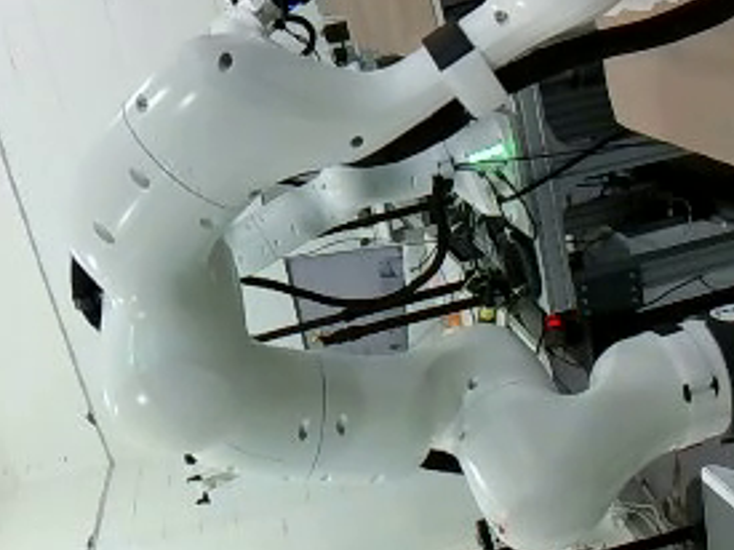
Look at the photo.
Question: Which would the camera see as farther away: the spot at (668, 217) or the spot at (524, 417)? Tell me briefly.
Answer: Farther: the spot at (668, 217)

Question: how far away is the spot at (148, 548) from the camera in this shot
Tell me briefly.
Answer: Somewhere near 4.01 m.

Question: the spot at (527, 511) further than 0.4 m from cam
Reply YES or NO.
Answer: YES

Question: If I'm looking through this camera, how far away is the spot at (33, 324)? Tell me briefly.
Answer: Roughly 4.92 m from the viewpoint.

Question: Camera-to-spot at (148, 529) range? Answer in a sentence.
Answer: It's roughly 4.19 m from the lens.

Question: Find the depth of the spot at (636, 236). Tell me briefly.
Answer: 2.26 m, roughly.

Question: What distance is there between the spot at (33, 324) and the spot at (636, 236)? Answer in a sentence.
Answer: It's about 3.62 m.

